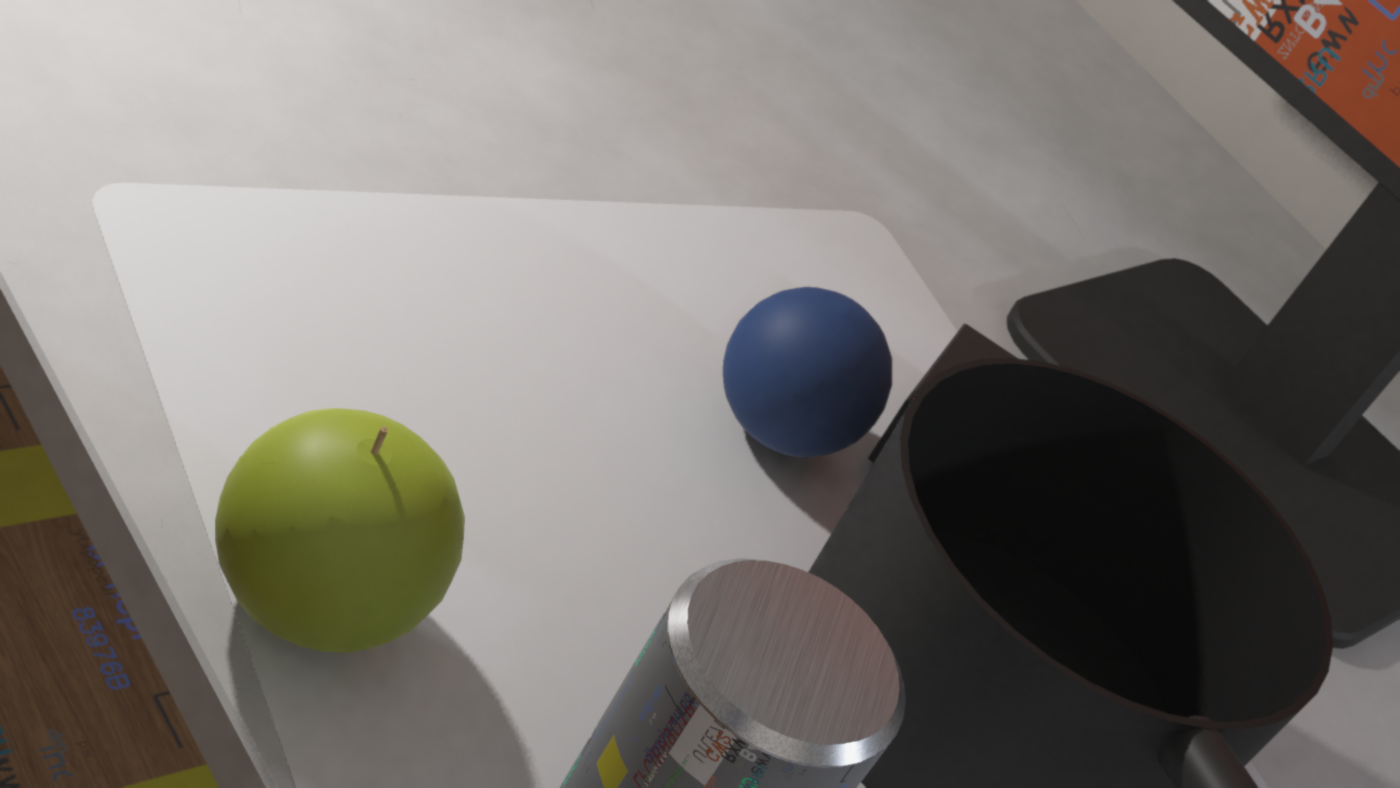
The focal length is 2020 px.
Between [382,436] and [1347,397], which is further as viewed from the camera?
[1347,397]

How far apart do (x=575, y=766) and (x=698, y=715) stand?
0.078m

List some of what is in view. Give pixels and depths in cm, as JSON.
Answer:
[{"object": "pot", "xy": [1084, 581], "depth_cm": 81.5}]

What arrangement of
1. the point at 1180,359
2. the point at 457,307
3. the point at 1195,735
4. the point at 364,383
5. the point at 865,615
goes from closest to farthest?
the point at 865,615, the point at 1195,735, the point at 364,383, the point at 457,307, the point at 1180,359

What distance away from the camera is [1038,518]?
2.653 feet

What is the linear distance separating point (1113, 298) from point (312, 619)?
20.13 inches

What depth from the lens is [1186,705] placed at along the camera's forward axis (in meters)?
0.779

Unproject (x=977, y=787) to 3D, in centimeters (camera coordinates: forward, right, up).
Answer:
(67.5, 9.2, -13.1)

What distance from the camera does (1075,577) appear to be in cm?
81.6

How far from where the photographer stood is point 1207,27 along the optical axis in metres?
0.930

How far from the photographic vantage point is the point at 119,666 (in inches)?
57.54

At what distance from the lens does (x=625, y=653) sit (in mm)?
701

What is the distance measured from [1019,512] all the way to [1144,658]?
76 millimetres

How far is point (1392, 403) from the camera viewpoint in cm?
105.1

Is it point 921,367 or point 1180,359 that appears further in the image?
point 1180,359

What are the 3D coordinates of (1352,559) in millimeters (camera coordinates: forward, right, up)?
(910, 293, -74)

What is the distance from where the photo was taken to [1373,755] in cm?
83.0

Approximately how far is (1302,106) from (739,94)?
27.2 cm
